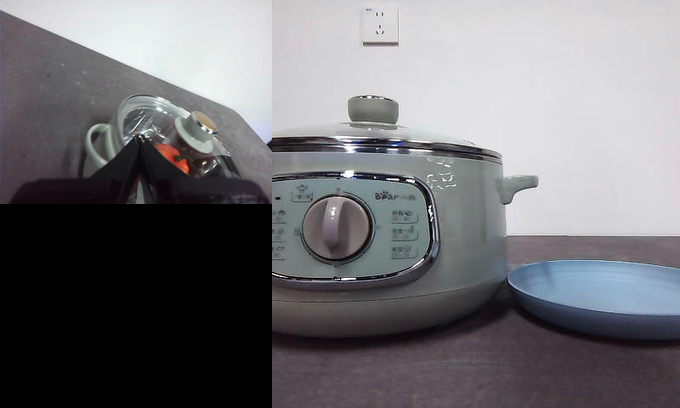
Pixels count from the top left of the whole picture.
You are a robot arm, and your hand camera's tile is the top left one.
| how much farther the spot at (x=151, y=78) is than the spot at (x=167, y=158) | 51.6 centimeters |
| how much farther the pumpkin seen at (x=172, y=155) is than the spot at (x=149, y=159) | 24.5 centimeters |
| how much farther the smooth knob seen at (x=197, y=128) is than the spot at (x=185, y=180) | 21.3 centimeters |
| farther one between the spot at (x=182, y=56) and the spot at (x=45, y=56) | the spot at (x=182, y=56) |
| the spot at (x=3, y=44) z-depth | 49.1 centimeters |
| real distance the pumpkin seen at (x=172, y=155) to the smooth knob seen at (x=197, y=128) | 9.3 centimeters |
